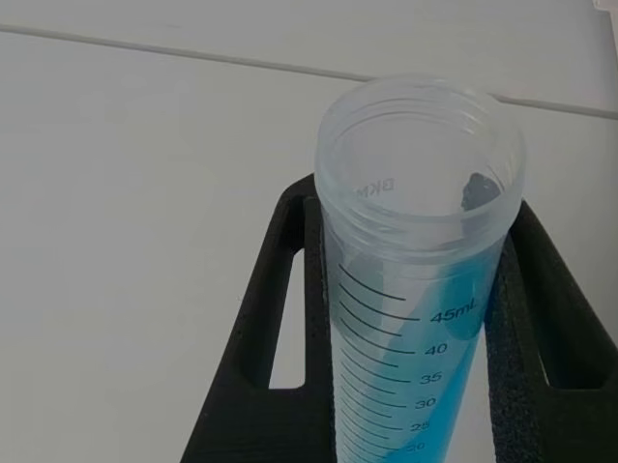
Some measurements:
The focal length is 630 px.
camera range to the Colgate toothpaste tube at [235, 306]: Not in this picture.
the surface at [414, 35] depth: 42.4 cm.
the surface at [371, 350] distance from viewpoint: 11.9 cm.
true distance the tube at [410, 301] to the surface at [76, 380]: 25.2 cm.
